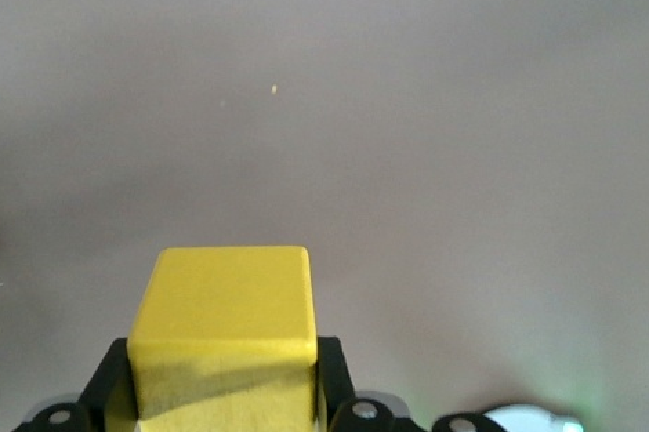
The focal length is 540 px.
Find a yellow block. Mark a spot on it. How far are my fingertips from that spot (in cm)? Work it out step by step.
Where the fingertips would meet: at (226, 363), depth ≈ 16.4 cm
Yellow block: at (223, 349), depth ≈ 13.5 cm
Ahead = object depth - fingertip depth = 13.5 - 16.4 = -2.9 cm
Right of the fingertips ≈ 0.1 cm
Down from the fingertips ≈ -1.4 cm
Total distance = √(ahead² + right² + down²) = √((-2.9)² + 0.1² + (-1.4)²) = 3.2 cm
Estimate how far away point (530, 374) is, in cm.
60.6
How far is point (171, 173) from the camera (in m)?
0.473
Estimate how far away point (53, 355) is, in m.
0.530
